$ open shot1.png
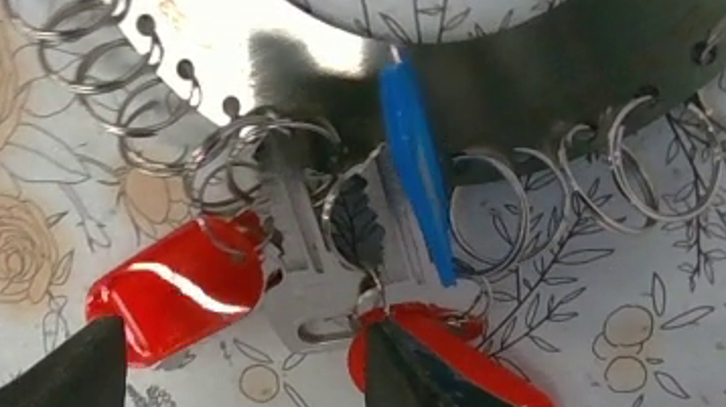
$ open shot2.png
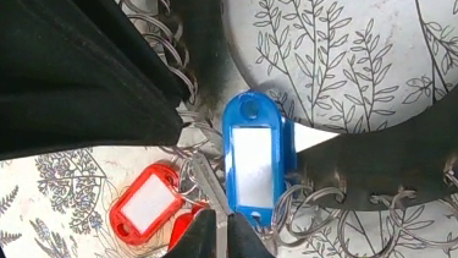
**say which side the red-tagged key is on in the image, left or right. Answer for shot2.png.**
Left.

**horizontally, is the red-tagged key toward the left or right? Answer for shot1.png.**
Left.

